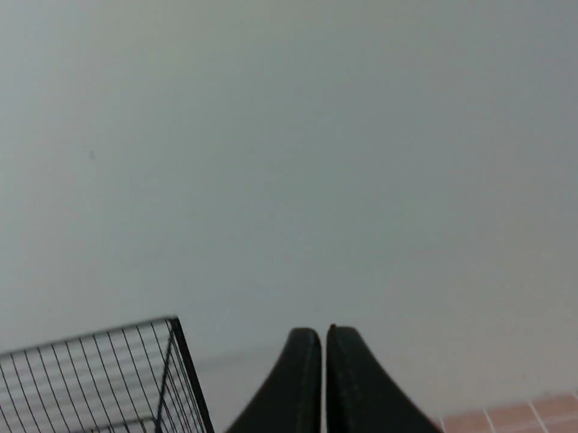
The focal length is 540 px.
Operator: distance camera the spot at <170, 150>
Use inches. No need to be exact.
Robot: The distance from the camera to the spot at <170, 150> is 22 in.
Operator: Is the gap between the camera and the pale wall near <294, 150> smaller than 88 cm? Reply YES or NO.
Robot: YES
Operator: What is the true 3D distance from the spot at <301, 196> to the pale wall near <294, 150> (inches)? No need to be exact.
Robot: The straight-line distance between the spot at <301, 196> and the pale wall near <294, 150> is 2 in.
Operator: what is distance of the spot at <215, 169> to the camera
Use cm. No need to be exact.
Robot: The distance between the lens and the spot at <215, 169> is 56 cm.
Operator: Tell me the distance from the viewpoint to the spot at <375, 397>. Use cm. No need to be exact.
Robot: The range from the camera to the spot at <375, 397> is 8 cm.
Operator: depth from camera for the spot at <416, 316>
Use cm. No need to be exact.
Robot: The spot at <416, 316> sits 59 cm from the camera.
